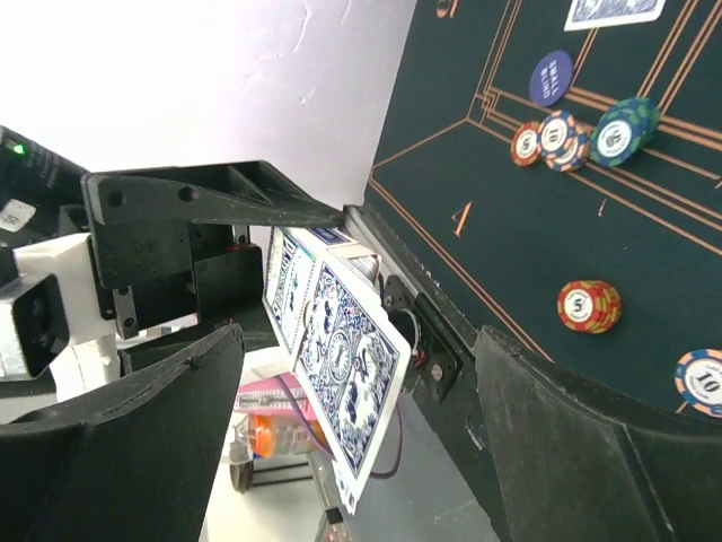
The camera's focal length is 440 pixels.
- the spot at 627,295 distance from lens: 13.4 in
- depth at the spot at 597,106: 14.3 in
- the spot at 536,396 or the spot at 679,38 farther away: the spot at 679,38
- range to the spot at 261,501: 89.8 in
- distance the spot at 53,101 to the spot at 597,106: 25.3 in
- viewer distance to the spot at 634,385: 13.1 in
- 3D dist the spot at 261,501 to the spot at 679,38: 98.4 in
